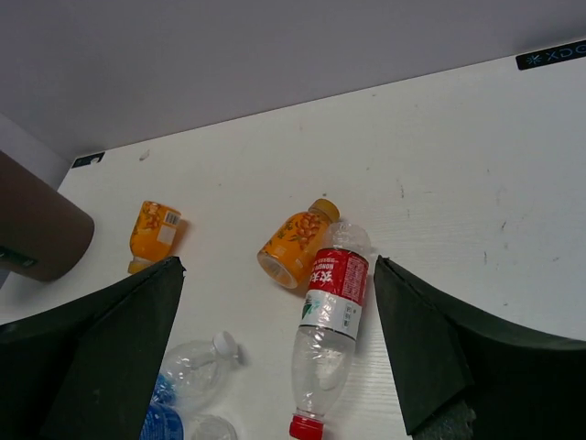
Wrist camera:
Relative to the gripper's fingertips, the closer of the orange bottle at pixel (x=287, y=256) and the cap at pixel (x=322, y=205) is the orange bottle.
Vertical direction of the red-and-white label from the cap at pixel (x=322, y=205) in the frame: down
On the horizontal axis of the image, the red-and-white label is positioned relative to the gripper on the right.
